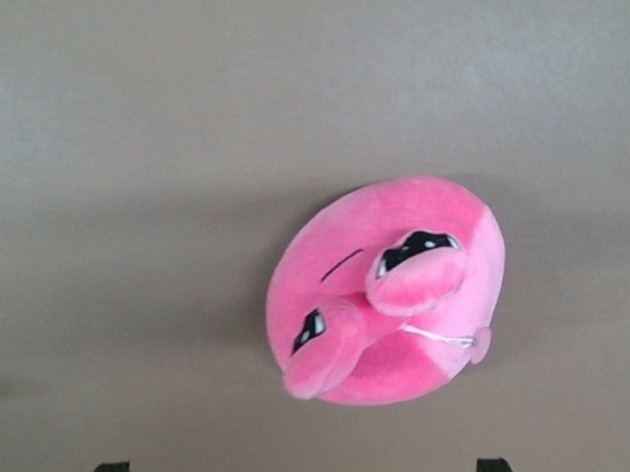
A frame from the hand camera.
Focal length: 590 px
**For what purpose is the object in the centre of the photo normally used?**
It is normally used for play, cuddling or decoration.

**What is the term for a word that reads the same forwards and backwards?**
Such a word is called a palindrome.

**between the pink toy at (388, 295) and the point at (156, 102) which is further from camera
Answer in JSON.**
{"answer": "point at (156, 102)"}

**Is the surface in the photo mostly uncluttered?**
Yes, it is mostly uncluttered.

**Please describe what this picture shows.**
The picture shows a pink plush toy with protruding eyes and a white string with a suction cup, lying on a plain greyish-brown surface.

